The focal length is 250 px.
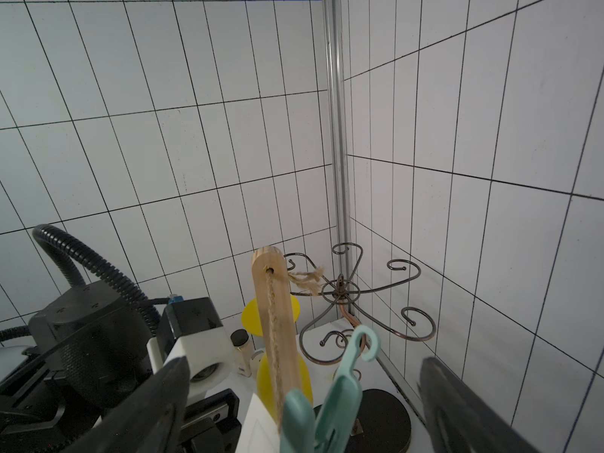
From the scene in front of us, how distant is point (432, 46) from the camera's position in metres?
0.354

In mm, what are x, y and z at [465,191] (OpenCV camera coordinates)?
(228, -46, 351)

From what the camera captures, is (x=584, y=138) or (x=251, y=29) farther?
(x=251, y=29)

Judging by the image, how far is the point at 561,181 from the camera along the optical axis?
0.808 feet

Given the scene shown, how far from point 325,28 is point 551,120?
508 mm

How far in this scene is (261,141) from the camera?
0.607 meters

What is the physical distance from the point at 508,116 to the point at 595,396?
28.6 cm

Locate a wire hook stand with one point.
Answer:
[344,290]

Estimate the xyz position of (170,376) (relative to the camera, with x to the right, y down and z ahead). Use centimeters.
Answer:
(-4.2, 4.5, 8.2)

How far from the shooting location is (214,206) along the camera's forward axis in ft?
2.008

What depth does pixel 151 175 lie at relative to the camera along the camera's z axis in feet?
1.800

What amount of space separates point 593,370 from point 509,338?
0.272 feet

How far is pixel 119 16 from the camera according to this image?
461 mm

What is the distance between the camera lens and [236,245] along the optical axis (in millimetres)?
659

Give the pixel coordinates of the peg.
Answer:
[327, 403]

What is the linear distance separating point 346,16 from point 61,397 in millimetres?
705

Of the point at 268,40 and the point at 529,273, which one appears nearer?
the point at 529,273

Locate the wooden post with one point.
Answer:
[272, 313]

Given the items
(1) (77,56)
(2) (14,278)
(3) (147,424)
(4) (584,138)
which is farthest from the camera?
(2) (14,278)

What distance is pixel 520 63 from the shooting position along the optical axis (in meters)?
0.259
